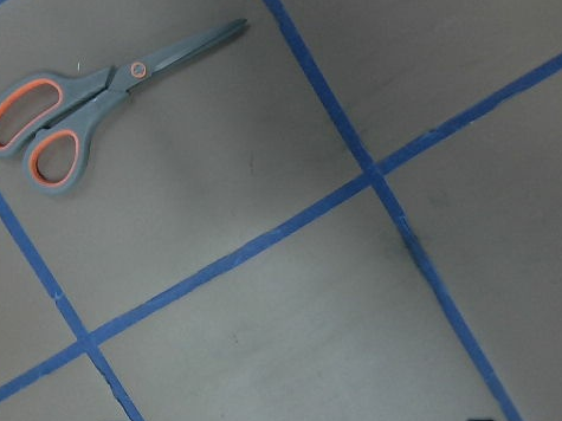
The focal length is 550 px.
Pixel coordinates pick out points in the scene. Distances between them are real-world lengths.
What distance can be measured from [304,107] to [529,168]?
0.166 m

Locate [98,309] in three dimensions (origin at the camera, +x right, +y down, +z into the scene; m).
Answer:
(-0.134, 0.073, 0.393)

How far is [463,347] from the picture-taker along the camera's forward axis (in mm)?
406

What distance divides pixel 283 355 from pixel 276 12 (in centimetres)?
24.5

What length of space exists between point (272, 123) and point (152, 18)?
0.364 ft

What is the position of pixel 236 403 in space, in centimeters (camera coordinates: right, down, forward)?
(-3.4, 14.5, 40.2)

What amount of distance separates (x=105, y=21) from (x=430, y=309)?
1.013 feet

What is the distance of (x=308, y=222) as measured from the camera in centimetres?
39.6

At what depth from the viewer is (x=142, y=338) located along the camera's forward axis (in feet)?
1.299

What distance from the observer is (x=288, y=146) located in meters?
0.392

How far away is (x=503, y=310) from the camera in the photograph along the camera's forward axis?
1.330 ft

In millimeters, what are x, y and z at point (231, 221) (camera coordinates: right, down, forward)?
(-36, 8, 393)

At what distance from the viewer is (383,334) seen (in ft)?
1.322

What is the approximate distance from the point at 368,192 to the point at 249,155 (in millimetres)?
89

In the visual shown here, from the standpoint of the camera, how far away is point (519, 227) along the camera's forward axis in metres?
0.402

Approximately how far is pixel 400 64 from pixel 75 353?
12.36 inches

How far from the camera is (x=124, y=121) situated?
0.386m

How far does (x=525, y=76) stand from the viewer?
39.6 centimetres
